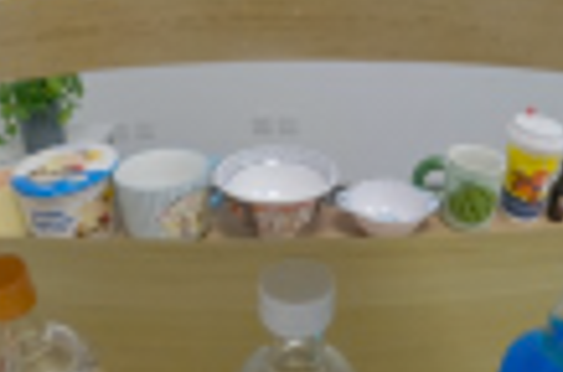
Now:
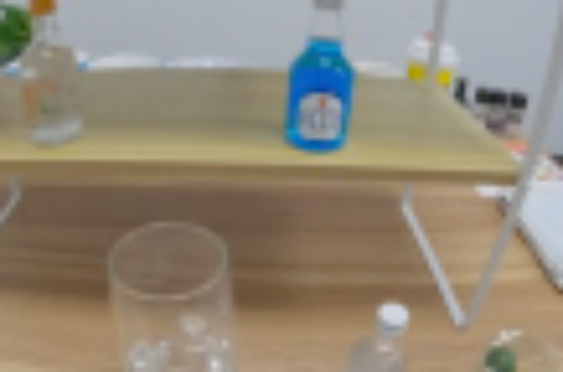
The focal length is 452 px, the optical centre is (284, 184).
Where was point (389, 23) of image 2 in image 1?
hidden
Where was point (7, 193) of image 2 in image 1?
hidden
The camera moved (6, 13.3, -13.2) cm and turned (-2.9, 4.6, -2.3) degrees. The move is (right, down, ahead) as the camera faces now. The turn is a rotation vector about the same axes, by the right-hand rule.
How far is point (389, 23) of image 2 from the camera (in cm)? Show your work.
Same point in image 1: hidden, so can't triangulate
Depth by eye ≈ 200.7 cm
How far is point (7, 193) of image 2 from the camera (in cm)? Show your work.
Same point in image 1: hidden, so can't triangulate
Depth by eye ≈ 49.6 cm
